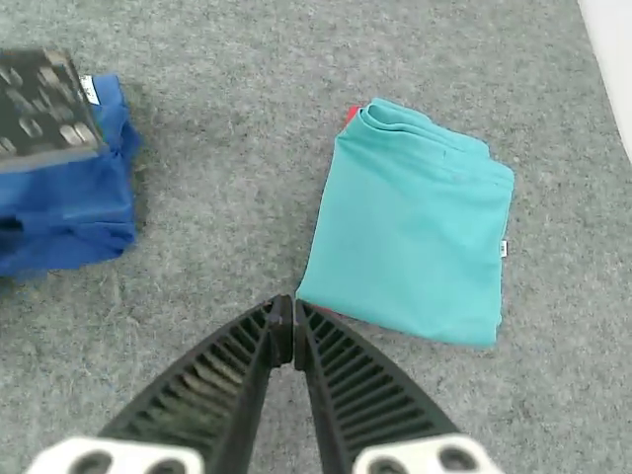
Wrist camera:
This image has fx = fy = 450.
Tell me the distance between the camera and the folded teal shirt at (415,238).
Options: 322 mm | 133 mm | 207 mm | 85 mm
322 mm

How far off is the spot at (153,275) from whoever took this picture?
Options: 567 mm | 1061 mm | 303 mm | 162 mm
303 mm

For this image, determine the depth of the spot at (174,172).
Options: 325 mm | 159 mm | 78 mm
325 mm

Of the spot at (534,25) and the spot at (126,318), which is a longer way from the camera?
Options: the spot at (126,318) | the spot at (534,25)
the spot at (534,25)

